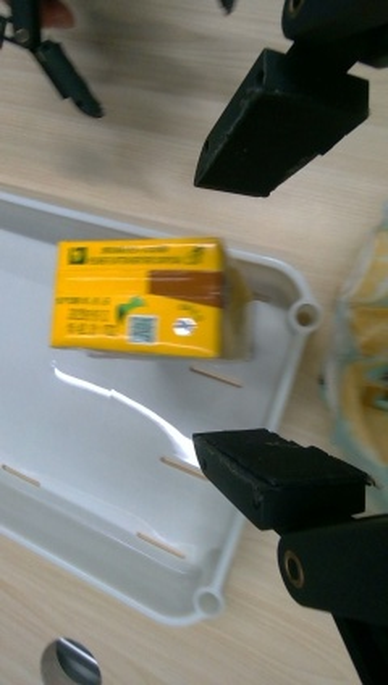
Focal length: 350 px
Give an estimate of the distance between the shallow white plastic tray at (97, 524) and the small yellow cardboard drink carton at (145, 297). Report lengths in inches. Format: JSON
{"answer_in": 7.8}
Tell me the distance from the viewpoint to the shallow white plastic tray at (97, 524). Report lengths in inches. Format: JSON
{"answer_in": 9.7}
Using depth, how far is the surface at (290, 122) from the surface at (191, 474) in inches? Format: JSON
{"answer_in": 8.2}
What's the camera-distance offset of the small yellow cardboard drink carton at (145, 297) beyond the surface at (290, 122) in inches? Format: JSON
{"answer_in": 1.9}
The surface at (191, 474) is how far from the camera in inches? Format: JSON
{"answer_in": 9.1}
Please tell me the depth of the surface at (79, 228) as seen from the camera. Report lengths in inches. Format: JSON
{"answer_in": 8.9}
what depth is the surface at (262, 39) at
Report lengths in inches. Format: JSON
{"answer_in": 8.7}
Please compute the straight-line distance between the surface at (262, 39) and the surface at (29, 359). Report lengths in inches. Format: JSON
{"answer_in": 10.5}
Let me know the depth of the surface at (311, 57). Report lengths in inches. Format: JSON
{"answer_in": 2.6}
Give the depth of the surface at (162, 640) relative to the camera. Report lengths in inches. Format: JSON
{"answer_in": 9.2}
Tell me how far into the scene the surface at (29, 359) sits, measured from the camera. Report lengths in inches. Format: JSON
{"answer_in": 10.3}
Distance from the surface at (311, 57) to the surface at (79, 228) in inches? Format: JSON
{"answer_in": 7.4}
